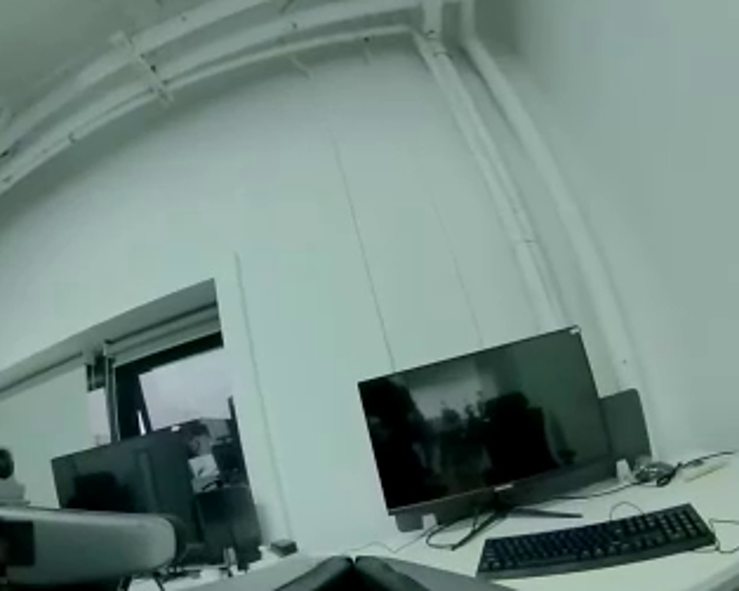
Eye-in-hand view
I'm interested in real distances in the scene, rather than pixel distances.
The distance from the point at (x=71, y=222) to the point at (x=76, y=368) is 0.8 m.
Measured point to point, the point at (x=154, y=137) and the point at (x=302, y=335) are 1.4 m apart.
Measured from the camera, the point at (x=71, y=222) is 1.6 m away.
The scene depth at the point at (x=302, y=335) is 1.2 m.
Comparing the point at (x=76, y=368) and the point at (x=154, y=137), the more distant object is the point at (x=154, y=137).
